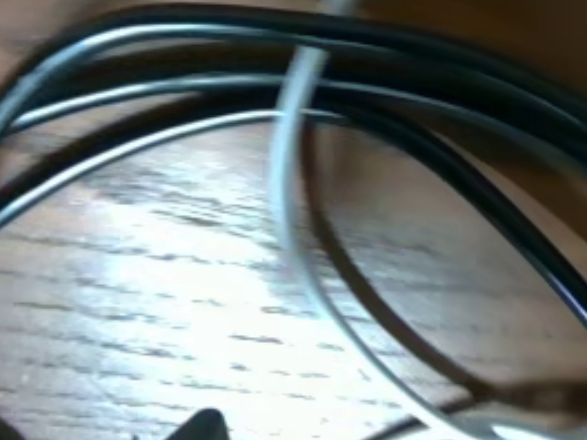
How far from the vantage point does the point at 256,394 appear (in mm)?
128

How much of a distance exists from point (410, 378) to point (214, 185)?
1.82 inches

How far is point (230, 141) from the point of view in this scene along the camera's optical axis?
0.111 m

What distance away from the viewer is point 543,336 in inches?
4.53

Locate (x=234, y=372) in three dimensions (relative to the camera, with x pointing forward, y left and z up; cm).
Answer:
(12.7, 1.0, -2.6)

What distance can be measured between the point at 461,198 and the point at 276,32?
3.7 cm

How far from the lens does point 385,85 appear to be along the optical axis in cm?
10.0

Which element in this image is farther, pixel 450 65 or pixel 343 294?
pixel 343 294

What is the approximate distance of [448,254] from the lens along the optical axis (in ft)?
0.368

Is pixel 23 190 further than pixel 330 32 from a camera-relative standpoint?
Yes

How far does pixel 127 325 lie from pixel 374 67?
0.061m

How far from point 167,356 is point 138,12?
58mm

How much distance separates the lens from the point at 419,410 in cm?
12.0

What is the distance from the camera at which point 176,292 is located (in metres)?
0.123

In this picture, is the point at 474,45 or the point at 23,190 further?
the point at 23,190

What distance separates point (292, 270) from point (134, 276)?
0.026 metres

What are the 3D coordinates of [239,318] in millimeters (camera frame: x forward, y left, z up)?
(123, 8, -16)

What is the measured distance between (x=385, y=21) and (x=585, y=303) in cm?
5.0

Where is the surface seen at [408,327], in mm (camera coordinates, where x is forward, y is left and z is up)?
(118, -19, -18)

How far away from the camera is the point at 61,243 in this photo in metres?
0.122

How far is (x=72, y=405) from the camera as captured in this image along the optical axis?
0.135 metres
